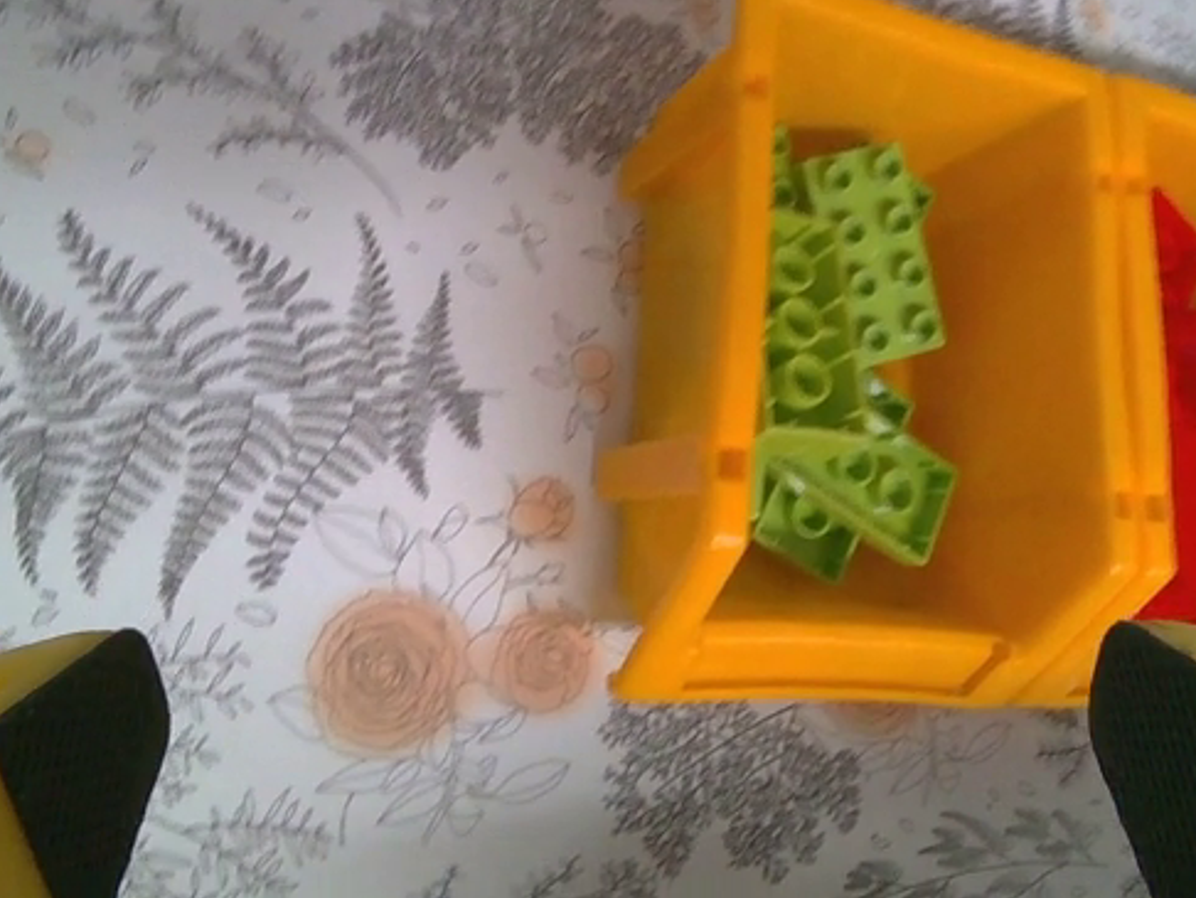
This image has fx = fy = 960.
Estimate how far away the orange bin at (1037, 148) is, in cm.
26.2
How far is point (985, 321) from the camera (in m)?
0.285
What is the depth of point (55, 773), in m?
0.078
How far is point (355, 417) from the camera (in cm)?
25.4
